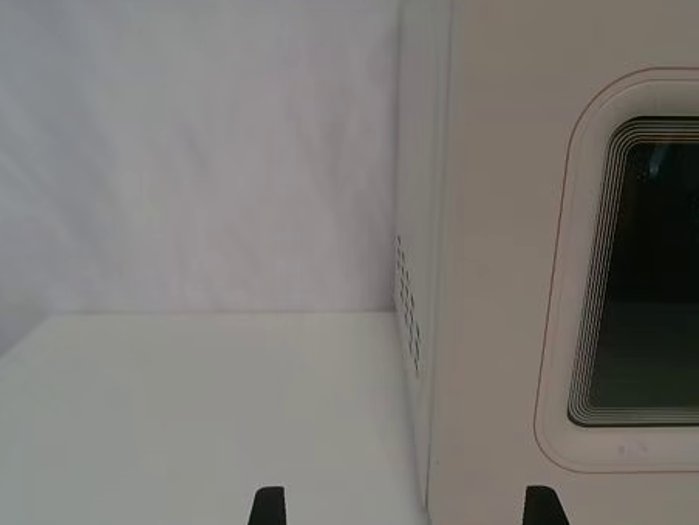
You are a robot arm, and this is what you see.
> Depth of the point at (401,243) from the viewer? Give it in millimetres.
~469 mm.
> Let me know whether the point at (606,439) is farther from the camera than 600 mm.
Nope.
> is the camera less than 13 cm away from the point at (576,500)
Nope.
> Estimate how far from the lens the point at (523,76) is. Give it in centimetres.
~19.7 cm.
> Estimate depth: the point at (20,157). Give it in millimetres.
~492 mm.
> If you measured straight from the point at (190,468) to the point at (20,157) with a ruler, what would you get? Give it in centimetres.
~29.8 cm.
